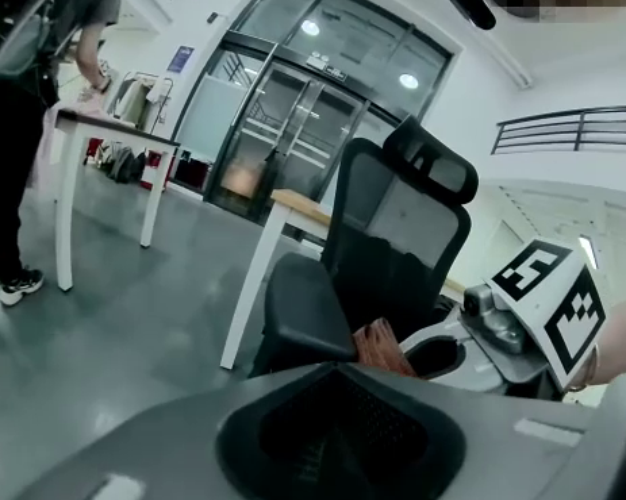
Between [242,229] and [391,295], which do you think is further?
[242,229]

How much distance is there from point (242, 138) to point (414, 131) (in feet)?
9.934

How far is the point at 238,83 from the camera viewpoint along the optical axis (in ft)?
8.558

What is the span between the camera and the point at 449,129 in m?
2.625

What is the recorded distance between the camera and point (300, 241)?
323.6cm

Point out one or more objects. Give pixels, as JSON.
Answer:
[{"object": "black mesh-backed office chair", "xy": [396, 227]}]

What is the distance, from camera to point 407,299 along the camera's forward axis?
0.590 meters

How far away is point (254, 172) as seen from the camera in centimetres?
301.0

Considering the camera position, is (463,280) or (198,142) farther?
(463,280)

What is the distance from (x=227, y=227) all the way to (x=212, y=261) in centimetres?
97.8

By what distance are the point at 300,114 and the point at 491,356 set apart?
3.430m

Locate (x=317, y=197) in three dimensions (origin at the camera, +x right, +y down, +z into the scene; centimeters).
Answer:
(5.7, -81.1, 314.9)

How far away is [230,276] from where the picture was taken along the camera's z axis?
1.476 m

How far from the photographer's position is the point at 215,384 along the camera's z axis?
2.208ft

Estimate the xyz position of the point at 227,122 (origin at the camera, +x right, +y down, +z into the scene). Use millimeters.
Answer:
(-1302, -1926, 2764)

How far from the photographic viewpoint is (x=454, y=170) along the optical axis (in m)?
0.546

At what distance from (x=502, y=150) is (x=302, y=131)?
327.1 cm

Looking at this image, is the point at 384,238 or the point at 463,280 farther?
the point at 463,280
